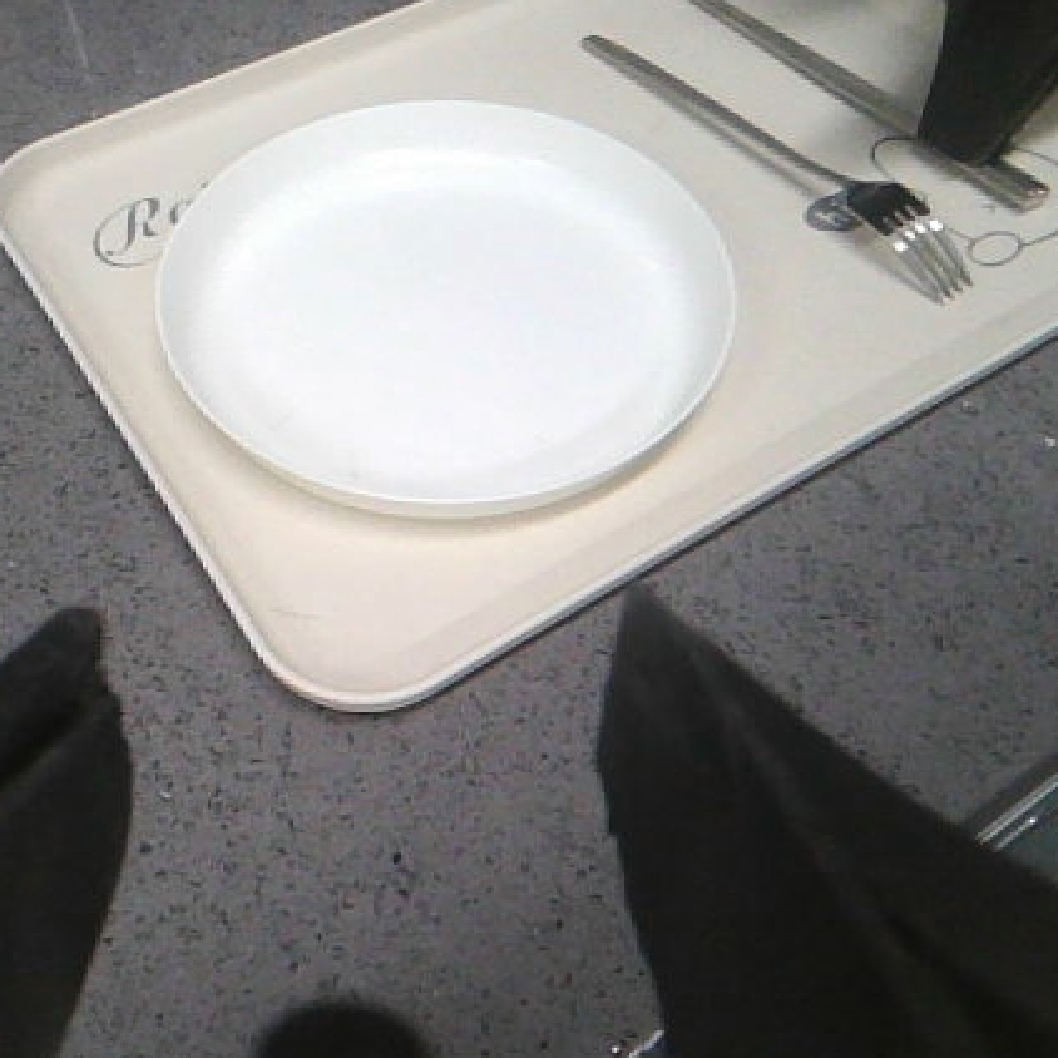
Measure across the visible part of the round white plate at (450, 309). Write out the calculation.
Real size: about 18.0 cm
Opposite edges: (159, 308), (733, 308)
Size in pixels = 733 - 159 = 574 px
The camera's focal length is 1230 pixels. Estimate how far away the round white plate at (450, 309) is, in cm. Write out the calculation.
Distance = focal length * real size / size in pixels = 1230 * 18.0 / 574 = 38.6 cm
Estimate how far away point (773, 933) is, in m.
0.08
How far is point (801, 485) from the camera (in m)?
0.35
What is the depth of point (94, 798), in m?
0.10
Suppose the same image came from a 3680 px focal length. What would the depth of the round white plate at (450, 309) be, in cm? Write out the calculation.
Distance = focal length * real size / size in pixels = 3680 * 18.0 / 574 = 115.4 cm
